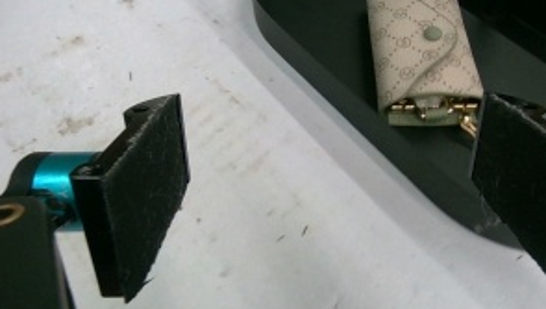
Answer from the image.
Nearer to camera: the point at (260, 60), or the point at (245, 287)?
Closer: the point at (245, 287)
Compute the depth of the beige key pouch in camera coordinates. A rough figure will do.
Depth: 9 inches.
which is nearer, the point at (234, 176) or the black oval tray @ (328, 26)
It looks like the point at (234, 176) is nearer.
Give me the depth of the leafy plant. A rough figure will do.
I can't tell, because I don't see any leafy plant.
